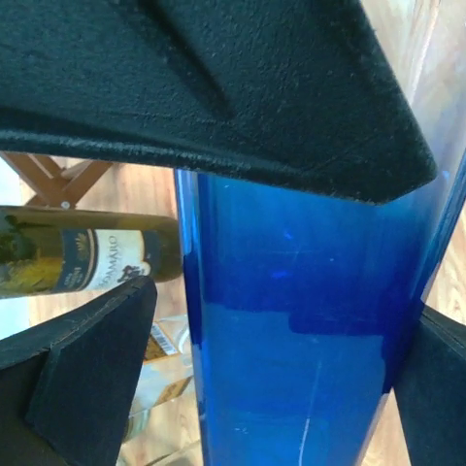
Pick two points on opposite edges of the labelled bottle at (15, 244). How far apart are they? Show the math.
Physical size: about 6.9 cm
Edge pixels: (15, 207), (15, 296)
Size in the image = 296 - 207 = 89 px
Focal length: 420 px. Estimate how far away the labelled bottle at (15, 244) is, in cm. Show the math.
Distance from the camera = focal length * physical size / size in the image = 420 * 6.9 / 89 = 32.6 cm
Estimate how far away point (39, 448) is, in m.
0.078
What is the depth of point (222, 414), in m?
0.120
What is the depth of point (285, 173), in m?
0.066
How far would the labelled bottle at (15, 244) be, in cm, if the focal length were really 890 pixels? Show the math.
Distance from the camera = focal length * physical size / size in the image = 890 * 6.9 / 89 = 69.0 cm
